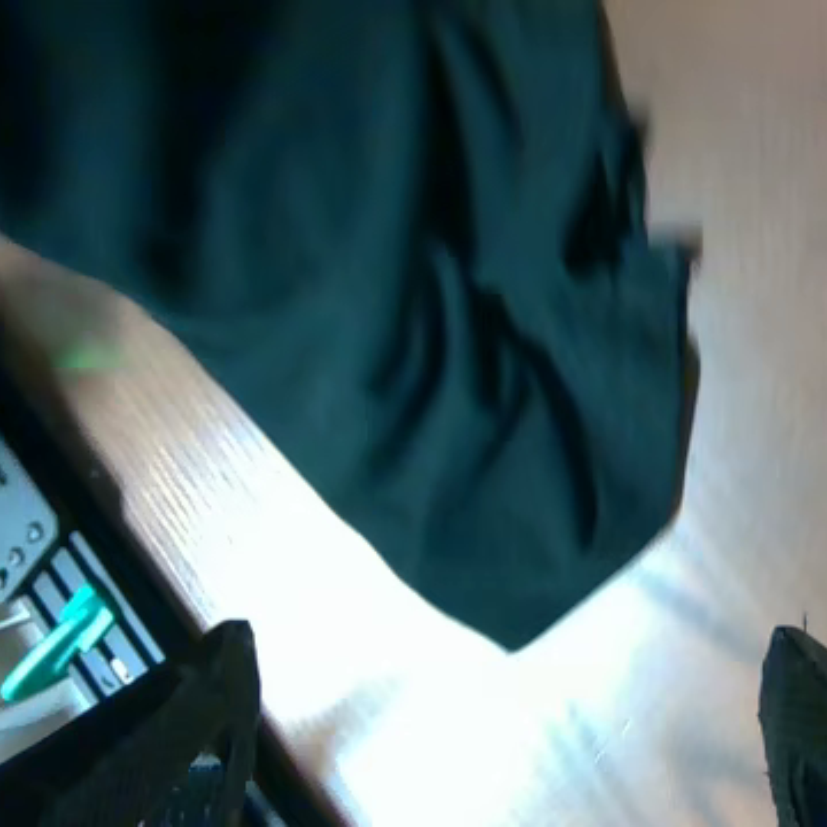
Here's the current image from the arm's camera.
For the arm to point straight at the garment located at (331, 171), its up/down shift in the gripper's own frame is 3.7 cm up.
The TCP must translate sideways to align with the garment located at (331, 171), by 6.9 cm to the left.
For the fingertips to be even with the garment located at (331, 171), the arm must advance 21.8 cm.
